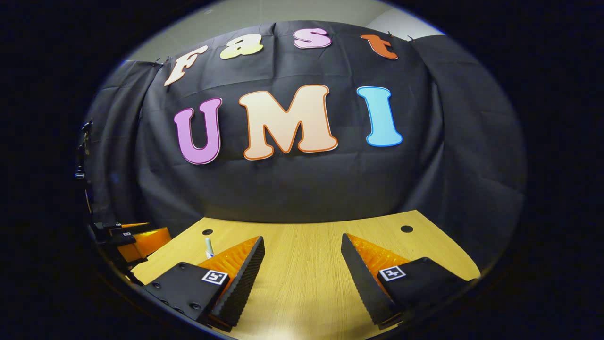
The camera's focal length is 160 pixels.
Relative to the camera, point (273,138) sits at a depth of 534 mm.
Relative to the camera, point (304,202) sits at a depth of 590 mm.
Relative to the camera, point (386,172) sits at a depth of 553 mm.
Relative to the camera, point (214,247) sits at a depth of 466 mm.
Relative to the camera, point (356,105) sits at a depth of 494 mm.
